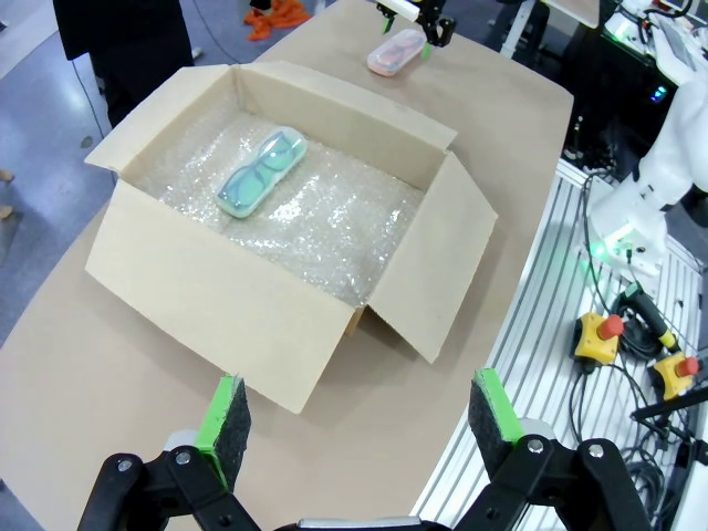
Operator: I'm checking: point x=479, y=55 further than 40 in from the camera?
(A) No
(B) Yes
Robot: (A)
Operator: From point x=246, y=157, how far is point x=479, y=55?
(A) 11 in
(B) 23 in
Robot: (B)
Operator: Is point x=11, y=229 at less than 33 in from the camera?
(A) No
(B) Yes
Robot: (A)
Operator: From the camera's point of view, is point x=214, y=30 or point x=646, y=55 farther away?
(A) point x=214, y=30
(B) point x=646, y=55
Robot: (A)
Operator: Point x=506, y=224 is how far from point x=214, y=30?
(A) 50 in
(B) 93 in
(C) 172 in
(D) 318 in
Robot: (B)
